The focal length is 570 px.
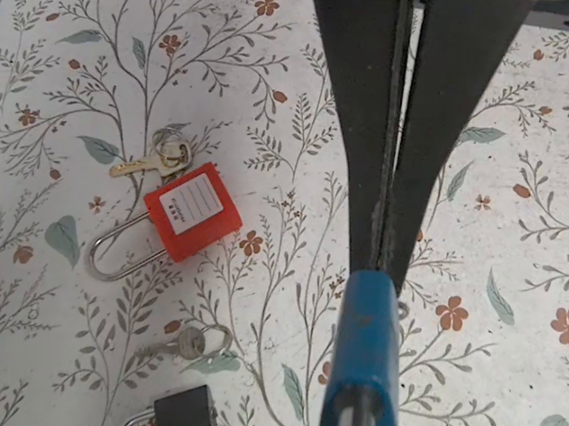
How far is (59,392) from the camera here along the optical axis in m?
0.327

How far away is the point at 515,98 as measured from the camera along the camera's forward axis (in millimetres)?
368

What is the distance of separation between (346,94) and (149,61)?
32.4 cm

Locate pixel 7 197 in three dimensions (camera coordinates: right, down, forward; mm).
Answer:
(-173, -10, 384)

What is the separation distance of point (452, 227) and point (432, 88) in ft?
0.768

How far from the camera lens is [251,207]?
359 millimetres

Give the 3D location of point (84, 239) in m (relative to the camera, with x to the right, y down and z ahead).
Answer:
(-0.120, 0.015, 0.365)

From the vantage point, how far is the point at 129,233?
0.362 m

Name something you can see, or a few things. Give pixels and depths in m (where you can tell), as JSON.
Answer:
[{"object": "red padlock", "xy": [189, 213], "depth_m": 0.340}, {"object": "brass key", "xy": [142, 166], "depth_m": 0.380}, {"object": "ring", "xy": [189, 341]}]

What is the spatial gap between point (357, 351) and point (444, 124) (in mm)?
48

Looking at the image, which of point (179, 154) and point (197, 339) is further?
point (179, 154)

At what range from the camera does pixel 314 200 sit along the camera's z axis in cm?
35.6

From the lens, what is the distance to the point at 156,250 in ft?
1.165

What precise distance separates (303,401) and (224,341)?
0.178ft

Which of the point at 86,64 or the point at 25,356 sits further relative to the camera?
the point at 86,64

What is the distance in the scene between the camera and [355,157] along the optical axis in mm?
128

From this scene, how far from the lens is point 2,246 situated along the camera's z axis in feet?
1.211

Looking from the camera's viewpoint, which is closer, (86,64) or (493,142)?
(493,142)
